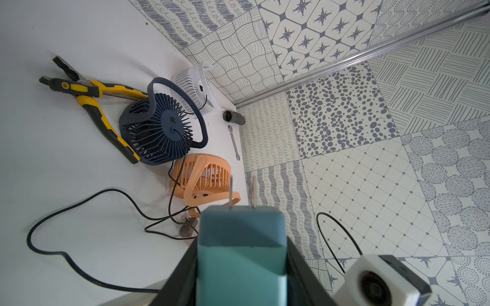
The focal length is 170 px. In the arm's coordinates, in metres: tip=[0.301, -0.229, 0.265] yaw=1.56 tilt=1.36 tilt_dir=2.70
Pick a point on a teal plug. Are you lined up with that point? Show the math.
Teal plug: at (241, 238)
Going straight down, the gripper lands at: (33, 263)
Error right in the picture ≈ -0.021 m, ignoring height (the point only appears right of the landing spot because of the viewpoint)
Error up in the picture ≈ 0.000 m
Picture right, in the arm's axes = (cos(yaw), sin(yaw)) = (cos(1.56), sin(1.56)) = (0.011, 1.000)
Picture up, in the arm's axes = (-sin(yaw), cos(yaw)) = (-1.000, 0.011)
Move = error right × picture right + error up × picture up = -0.021 × (0.011, 1.000) + 0.000 × (-1.000, 0.011) = (0.000, -0.021) m
Goal = tip + move = (0.301, -0.229) + (0.000, -0.021) = (0.301, -0.250) m
Distance to move = √(0.000² + (-0.021)²) = 0.021 m
Lined up (within 0.02 m)? 0.021 ≥ 0.02, so no
